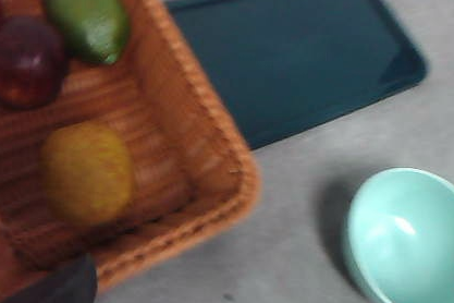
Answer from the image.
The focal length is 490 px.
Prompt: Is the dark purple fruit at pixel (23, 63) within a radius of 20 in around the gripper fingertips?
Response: Yes

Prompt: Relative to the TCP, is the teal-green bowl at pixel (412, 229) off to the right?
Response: Yes

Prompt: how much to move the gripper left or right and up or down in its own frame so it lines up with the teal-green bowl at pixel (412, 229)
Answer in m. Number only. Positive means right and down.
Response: [0.114, 0.149]

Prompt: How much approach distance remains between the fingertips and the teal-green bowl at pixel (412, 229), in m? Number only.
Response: 0.280

